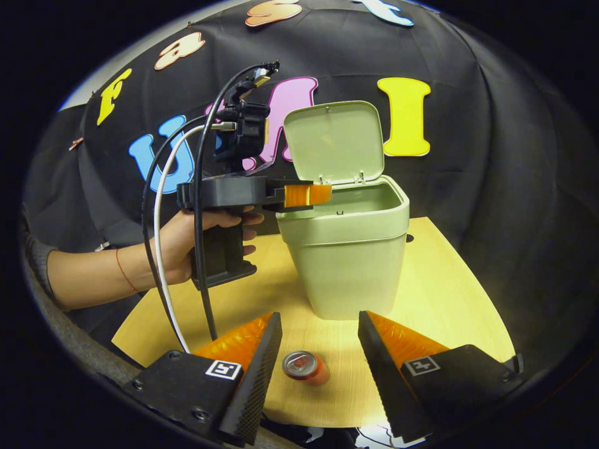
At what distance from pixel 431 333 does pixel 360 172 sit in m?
0.406

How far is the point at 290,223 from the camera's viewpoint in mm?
280

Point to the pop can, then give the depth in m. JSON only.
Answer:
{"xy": [304, 366], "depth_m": 0.204}

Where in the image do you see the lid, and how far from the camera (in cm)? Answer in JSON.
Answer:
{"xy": [334, 142], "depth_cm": 36.9}

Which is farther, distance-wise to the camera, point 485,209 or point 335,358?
point 485,209

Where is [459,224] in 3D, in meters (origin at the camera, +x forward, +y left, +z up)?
(0.632, -0.657, 0.006)

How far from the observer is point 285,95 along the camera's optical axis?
443mm

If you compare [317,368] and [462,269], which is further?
[462,269]

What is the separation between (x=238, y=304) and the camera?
0.490 metres

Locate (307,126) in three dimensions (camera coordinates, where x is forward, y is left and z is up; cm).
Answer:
(35.6, -1.3, 22.3)

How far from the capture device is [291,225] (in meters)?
0.282

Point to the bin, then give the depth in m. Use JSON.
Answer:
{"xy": [346, 262], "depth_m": 0.288}

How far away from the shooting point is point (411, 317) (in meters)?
0.324

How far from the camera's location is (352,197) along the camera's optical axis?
44.1 centimetres

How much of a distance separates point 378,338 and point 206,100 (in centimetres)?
72.3

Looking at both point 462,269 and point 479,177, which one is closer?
point 462,269

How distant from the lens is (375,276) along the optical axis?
289mm

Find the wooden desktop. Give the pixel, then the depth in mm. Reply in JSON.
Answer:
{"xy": [452, 299], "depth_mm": 319}

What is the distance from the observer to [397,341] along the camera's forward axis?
0.088 m

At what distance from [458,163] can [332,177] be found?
1.563 feet

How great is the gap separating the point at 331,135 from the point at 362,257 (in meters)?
0.271
